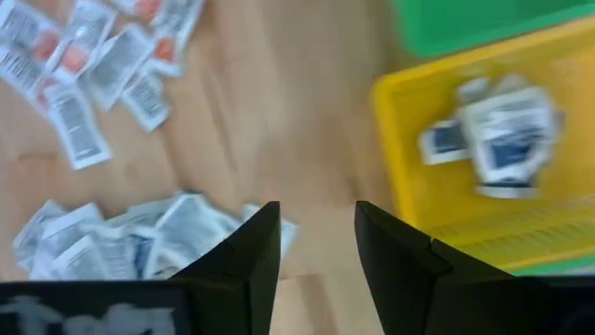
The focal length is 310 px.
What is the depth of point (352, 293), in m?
0.24
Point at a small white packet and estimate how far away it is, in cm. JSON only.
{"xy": [87, 149], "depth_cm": 23.0}
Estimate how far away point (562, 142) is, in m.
0.20
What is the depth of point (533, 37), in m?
0.14
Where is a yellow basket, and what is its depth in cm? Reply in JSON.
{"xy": [519, 234], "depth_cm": 19.0}
